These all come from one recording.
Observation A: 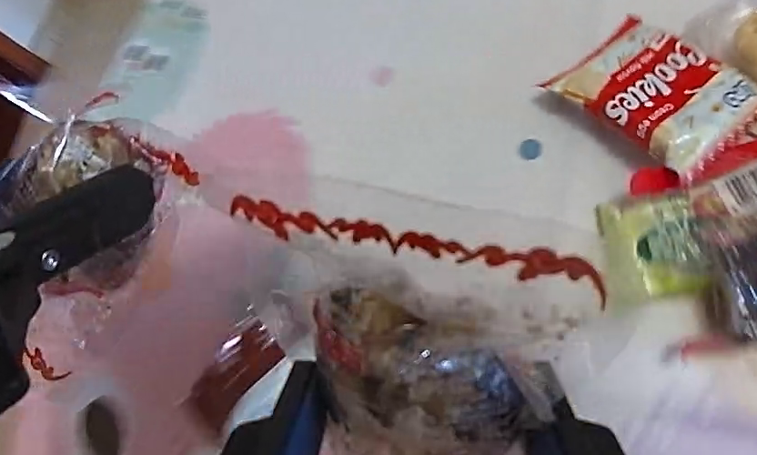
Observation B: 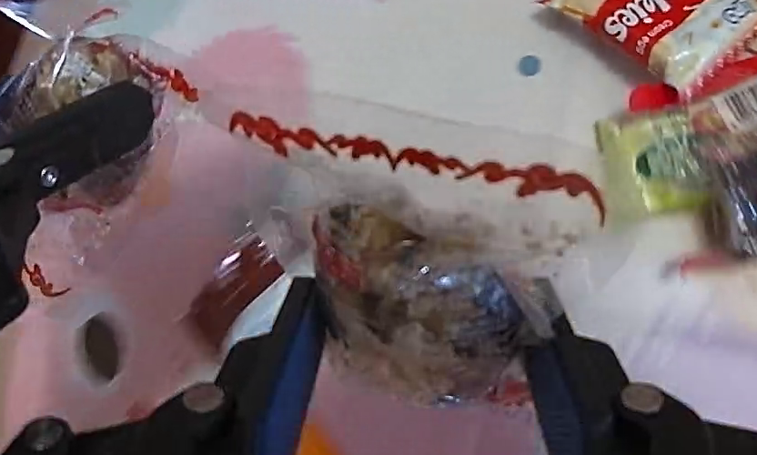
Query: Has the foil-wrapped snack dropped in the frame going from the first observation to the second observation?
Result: no
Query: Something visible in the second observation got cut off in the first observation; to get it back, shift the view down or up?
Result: down
